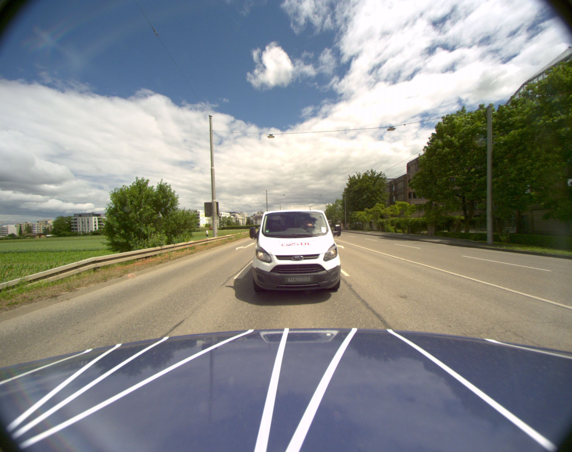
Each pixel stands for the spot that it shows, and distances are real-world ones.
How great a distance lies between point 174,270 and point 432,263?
10345 millimetres

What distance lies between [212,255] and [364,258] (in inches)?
319

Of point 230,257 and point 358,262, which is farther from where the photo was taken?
point 230,257

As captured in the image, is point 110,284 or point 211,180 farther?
point 211,180

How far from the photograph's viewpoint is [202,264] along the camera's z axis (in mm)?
8881

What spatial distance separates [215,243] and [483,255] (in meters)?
16.2

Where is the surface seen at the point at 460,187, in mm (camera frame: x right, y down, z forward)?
(15689, -3668, 18169)

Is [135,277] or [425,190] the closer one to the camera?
[135,277]

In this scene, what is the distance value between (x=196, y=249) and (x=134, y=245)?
11.0 ft

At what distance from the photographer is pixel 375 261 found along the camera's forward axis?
8.77 meters

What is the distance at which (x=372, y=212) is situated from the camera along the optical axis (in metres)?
39.3

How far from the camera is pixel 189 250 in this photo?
11265 millimetres

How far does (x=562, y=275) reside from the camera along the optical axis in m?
6.09

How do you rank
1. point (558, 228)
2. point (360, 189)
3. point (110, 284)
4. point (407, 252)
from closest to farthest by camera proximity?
point (110, 284) < point (407, 252) < point (558, 228) < point (360, 189)

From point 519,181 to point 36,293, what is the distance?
72.4ft

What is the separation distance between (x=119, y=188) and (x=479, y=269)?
1443 cm

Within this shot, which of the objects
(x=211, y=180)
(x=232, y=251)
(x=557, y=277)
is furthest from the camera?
(x=211, y=180)

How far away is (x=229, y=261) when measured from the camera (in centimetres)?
948

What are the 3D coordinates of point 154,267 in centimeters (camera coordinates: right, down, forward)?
(-493, 146, 745)

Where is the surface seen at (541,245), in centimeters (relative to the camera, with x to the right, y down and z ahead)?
(1771, 123, 1400)

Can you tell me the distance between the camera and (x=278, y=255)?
3.93 metres

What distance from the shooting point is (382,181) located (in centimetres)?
4703

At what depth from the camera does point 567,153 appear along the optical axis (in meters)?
12.0
